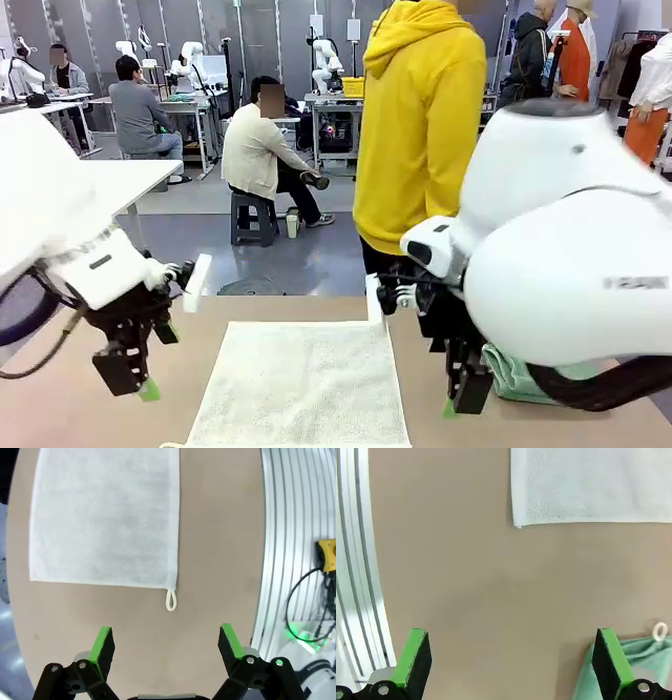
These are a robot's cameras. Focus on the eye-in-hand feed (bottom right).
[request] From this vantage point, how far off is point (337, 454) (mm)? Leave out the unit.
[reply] 364
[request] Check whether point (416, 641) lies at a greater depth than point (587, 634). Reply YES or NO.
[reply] NO.
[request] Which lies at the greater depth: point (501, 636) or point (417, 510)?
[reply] point (501, 636)
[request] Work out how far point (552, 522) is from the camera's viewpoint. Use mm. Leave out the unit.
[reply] 324
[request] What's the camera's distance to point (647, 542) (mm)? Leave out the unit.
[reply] 359
